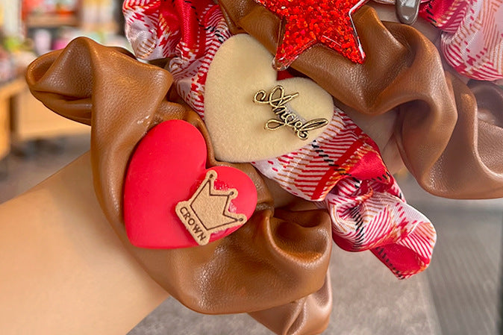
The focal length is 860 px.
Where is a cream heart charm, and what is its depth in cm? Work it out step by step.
Position in the image: (260, 104)
Edges: (207, 71), (312, 140)
Size in pixels = sqrt((312 - 207)^2 + (140 - 71)^2) = 126 px
Actual size: about 3.6 cm
Depth = focal length * actual size / size in pixels = 860 * 3.6 / 126 = 24.6 cm
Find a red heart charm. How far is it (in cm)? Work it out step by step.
Position in the image: (184, 188)
Edges: (130, 161), (239, 225)
Size in pixels = sqrt((239 - 130)^2 + (225 - 161)^2) = 126 px
Actual size: about 3.4 cm
Depth = focal length * actual size / size in pixels = 860 * 3.4 / 126 = 23.2 cm
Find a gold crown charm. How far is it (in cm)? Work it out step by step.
Position in the image: (209, 210)
Edges: (192, 235), (226, 189)
Size in pixels = sqrt((226 - 192)^2 + (235 - 189)^2) = 57 px
Actual size: about 1.5 cm
Depth = focal length * actual size / size in pixels = 860 * 1.5 / 57 = 22.6 cm
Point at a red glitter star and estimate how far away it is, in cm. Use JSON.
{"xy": [315, 10], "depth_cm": 24.4}
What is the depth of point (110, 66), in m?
0.235
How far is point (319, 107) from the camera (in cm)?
24.6
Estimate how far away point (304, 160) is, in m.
0.250
